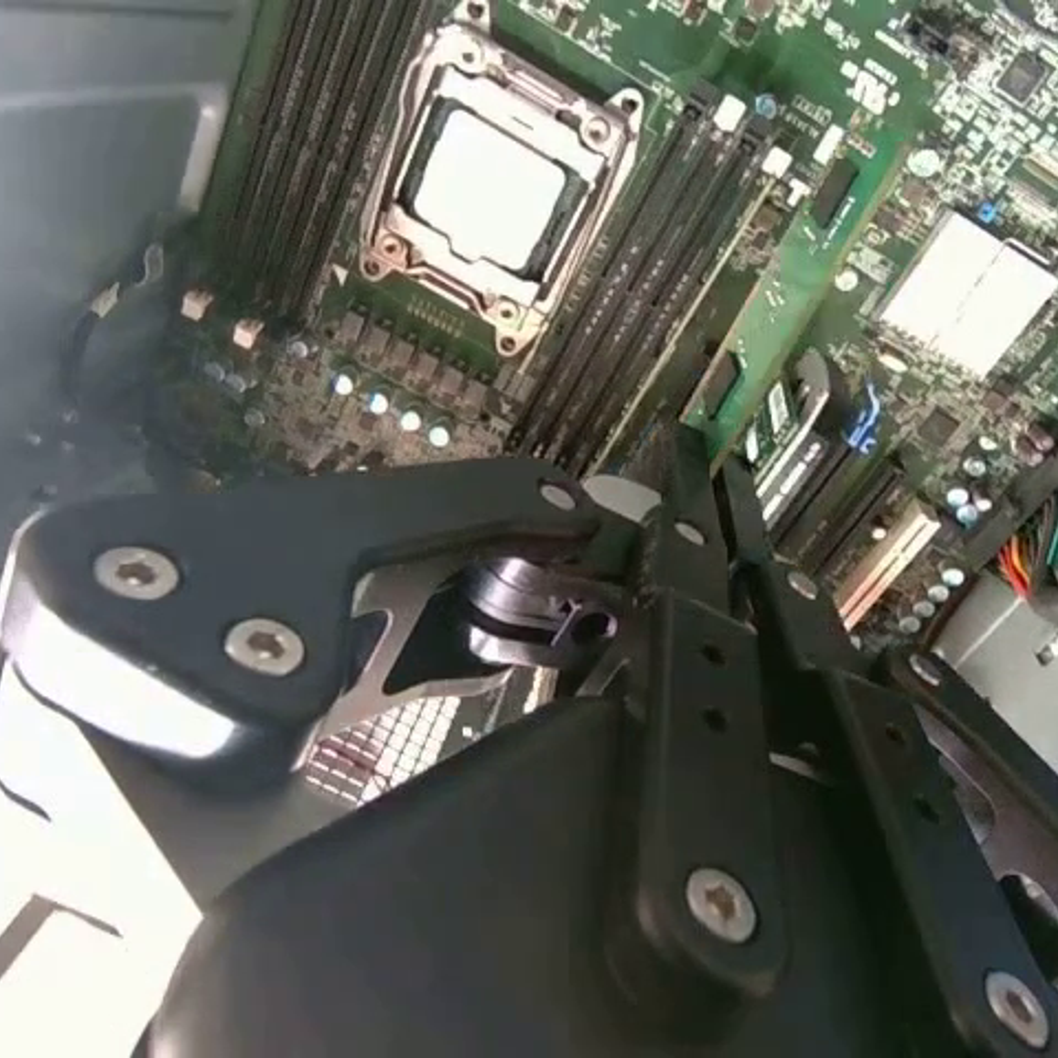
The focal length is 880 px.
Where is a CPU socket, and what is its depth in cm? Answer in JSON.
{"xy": [503, 177], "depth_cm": 29.2}
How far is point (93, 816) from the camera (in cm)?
7.2
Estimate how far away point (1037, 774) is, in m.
0.109
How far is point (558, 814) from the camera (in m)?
0.076
